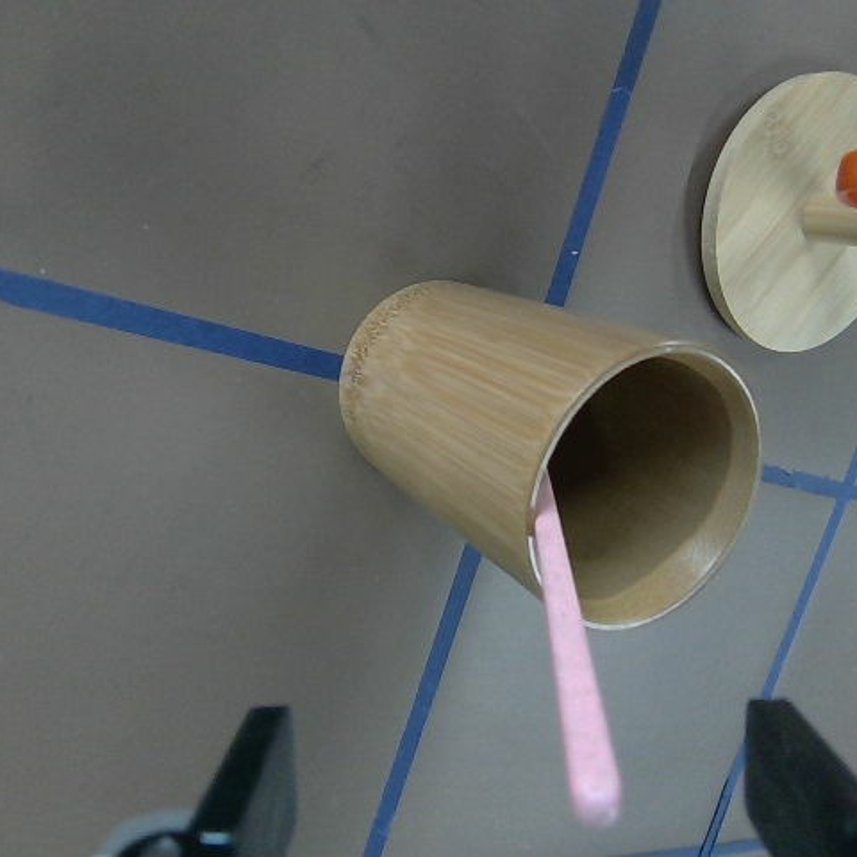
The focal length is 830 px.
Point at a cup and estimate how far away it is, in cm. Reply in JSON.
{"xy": [472, 388], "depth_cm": 23.3}
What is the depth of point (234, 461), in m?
0.30
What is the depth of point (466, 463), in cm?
22.6
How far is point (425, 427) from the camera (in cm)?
24.8
